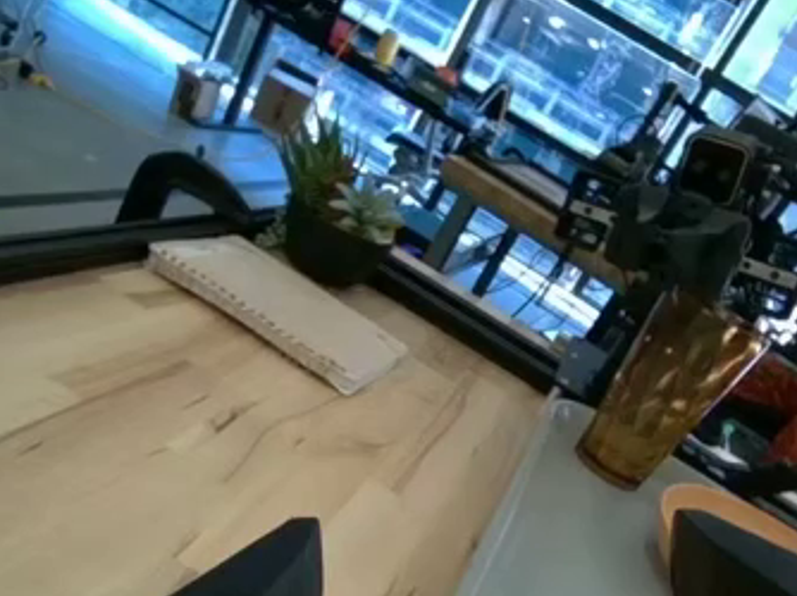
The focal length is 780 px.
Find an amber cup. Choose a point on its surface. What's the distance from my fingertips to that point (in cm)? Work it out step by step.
Where the fingertips would meet: pixel (494, 548), depth ≈ 11.0 cm
Amber cup: pixel (697, 346), depth ≈ 58.5 cm
Ahead = object depth - fingertip depth = 58.5 - 11.0 = 47.5 cm
Right of the fingertips ≈ 19.8 cm
Down from the fingertips ≈ -7.0 cm
Distance = sqrt(ahead^2 + right^2 + down^2) = sqrt(47.5^2 + 19.8^2 + (-7.0)^2) = 51.9 cm
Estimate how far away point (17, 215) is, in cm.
271.4
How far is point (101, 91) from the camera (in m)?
4.484
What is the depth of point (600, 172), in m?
0.586
